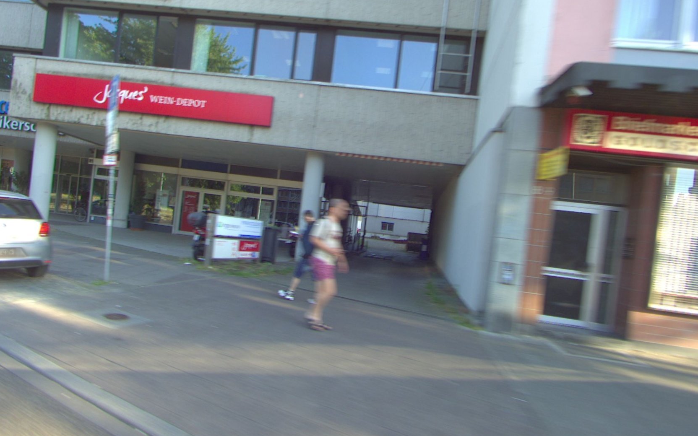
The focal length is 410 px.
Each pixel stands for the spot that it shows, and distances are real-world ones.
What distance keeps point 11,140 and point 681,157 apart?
2465 centimetres

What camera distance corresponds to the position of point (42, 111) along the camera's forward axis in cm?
1330

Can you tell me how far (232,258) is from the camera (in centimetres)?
1040

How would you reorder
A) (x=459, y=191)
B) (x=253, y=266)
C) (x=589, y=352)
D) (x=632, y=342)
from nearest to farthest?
(x=589, y=352)
(x=632, y=342)
(x=253, y=266)
(x=459, y=191)

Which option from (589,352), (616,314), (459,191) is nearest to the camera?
(589,352)

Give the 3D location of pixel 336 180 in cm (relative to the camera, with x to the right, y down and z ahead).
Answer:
(-64, -175, 2023)

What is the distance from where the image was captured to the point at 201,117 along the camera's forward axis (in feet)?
42.4

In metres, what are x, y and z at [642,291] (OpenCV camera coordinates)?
(4.64, 1.13, 6.73)

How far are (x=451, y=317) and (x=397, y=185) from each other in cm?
1240

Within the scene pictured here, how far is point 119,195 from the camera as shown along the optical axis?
60.8ft

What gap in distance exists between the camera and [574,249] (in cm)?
744

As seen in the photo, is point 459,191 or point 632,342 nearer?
point 632,342

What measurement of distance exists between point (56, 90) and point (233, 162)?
678cm

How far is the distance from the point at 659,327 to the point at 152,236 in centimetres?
1682

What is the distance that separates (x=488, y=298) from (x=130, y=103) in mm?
12068

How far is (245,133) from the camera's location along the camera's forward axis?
13.0 m

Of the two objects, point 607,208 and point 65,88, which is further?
point 65,88

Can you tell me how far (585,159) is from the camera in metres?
6.94

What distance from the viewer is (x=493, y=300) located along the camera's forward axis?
690cm

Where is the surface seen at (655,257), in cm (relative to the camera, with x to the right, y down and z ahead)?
(477, 60, 666)

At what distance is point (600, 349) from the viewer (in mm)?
6603

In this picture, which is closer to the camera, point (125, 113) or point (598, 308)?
point (598, 308)

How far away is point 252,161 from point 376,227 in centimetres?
5234
